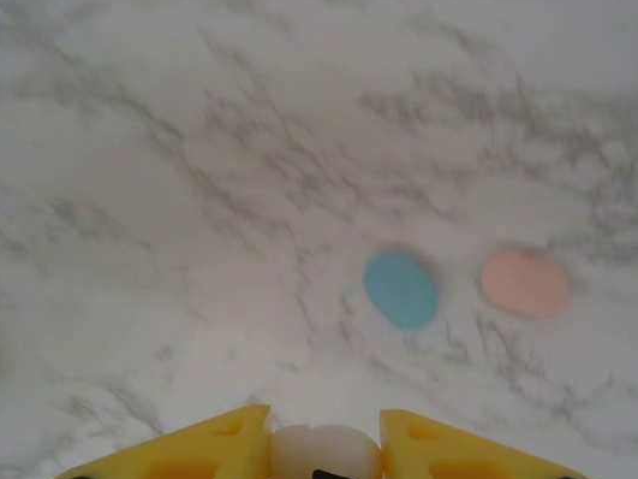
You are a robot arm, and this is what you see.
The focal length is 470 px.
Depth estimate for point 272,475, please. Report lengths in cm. Approx. 8.9 cm.
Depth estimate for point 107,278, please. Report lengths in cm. Approx. 41.1 cm.
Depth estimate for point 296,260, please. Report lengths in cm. Approx. 38.5 cm.
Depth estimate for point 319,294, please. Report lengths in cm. Approx. 37.2 cm.
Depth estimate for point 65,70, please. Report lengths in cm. Approx. 50.7 cm.
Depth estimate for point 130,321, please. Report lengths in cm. Approx. 39.4 cm.
